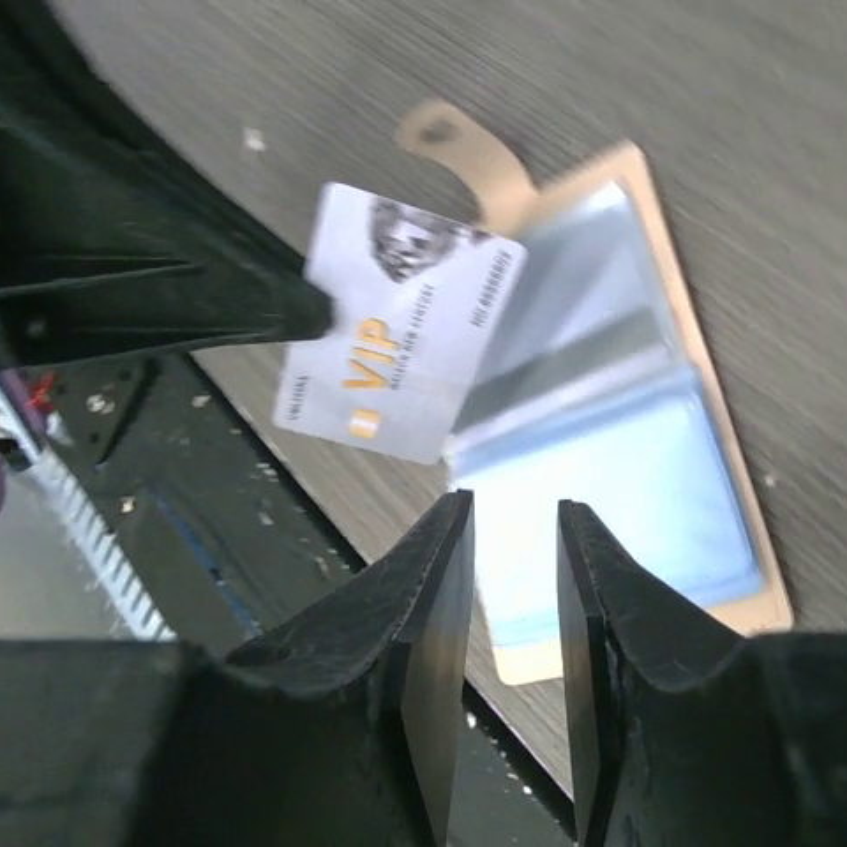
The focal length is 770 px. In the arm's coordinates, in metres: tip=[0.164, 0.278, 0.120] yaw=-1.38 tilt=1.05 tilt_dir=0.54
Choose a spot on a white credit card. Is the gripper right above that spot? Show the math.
White credit card: pixel (417, 274)
Going straight down, the gripper lands at: (677, 501)
Offset right in the picture ~ -0.053 m
Offset up in the picture ~ 0.063 m
Picture right, in the arm's axes = (cos(yaw), sin(yaw)) = (cos(-1.38), sin(-1.38)) = (0.190, -0.982)
Picture up, in the arm's axes = (-sin(yaw), cos(yaw)) = (0.982, 0.190)
Move = offset right * picture right + offset up * picture up = -0.053 * (0.190, -0.982) + 0.063 * (0.982, 0.190) = (0.052, 0.064) m
Goal = tip + move = (0.164, 0.278) + (0.052, 0.064) = (0.216, 0.342) m
Length of the move = sqrt(0.052**2 + 0.064**2) = 0.082 m
Lined up (within 0.02 m)? 0.082 >= 0.02, so no
